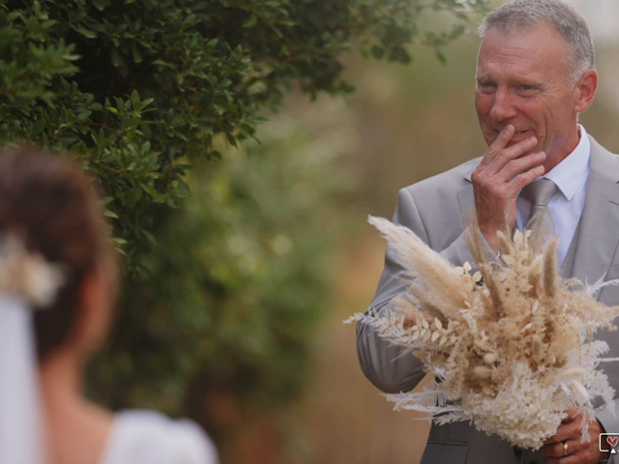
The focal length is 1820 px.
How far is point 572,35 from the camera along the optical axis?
6.83 meters

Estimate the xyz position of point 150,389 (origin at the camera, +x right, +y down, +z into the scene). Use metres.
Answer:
(-1.36, 1.34, 15.55)

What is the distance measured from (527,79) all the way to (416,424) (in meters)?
16.5

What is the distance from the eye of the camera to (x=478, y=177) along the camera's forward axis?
20.9 ft

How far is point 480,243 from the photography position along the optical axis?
5.46 meters

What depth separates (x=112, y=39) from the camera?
664 cm

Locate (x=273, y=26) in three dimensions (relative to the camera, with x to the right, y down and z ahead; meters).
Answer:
(-0.15, -0.86, 7.62)

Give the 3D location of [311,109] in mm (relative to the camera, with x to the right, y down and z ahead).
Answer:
(39, -1954, 29125)

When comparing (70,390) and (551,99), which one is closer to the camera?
(70,390)

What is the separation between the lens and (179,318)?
15195 millimetres

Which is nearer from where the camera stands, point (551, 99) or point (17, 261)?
point (17, 261)

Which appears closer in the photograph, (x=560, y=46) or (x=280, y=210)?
(x=560, y=46)

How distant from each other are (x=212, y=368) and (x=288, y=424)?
172 inches

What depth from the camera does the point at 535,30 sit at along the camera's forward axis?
6.71m

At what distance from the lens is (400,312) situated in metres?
5.70

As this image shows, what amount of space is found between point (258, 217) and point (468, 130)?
1567 cm

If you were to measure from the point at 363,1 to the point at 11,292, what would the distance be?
513 centimetres

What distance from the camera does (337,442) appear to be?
25.0 m

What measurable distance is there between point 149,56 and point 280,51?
120 cm

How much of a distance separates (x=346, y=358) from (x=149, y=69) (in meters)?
19.2

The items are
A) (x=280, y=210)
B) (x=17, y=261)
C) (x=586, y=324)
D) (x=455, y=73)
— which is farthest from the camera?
(x=455, y=73)

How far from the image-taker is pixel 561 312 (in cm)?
526

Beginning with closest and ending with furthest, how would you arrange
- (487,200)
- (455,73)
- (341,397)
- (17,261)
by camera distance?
(17,261) < (487,200) < (341,397) < (455,73)
